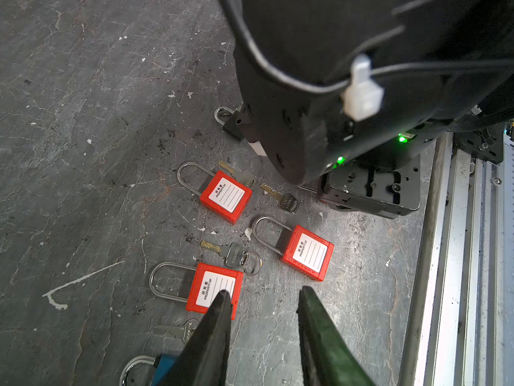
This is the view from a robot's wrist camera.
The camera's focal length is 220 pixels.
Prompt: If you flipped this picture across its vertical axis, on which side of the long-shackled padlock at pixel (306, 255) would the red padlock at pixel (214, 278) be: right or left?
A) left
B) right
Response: B

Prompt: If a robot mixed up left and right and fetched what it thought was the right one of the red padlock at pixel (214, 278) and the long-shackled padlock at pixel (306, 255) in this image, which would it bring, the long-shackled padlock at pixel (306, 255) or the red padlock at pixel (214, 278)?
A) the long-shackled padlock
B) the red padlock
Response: B

